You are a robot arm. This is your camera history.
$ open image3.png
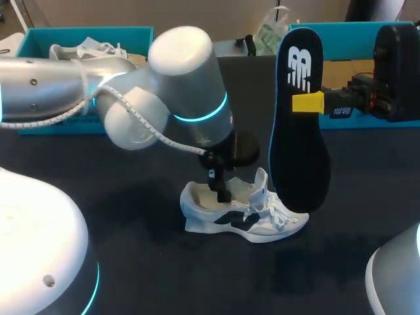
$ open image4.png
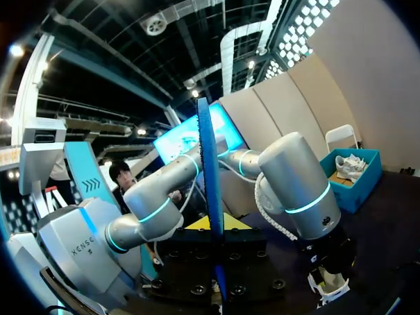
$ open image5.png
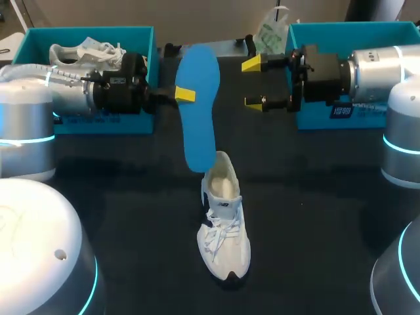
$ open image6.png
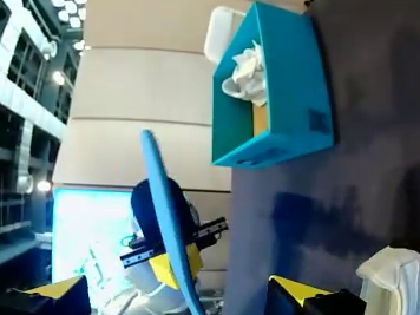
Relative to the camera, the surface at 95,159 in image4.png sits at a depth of 2.12 m.
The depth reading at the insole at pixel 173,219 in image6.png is 0.16 m.
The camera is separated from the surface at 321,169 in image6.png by 0.45 m.
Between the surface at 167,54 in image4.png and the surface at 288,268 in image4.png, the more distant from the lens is the surface at 167,54 in image4.png.
